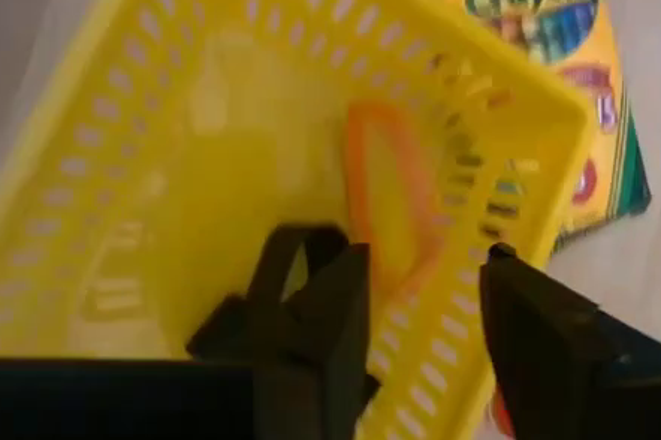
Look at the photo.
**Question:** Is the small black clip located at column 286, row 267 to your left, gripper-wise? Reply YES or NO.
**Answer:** YES

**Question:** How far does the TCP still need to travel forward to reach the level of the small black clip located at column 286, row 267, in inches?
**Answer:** Around 1.0 inches to go.

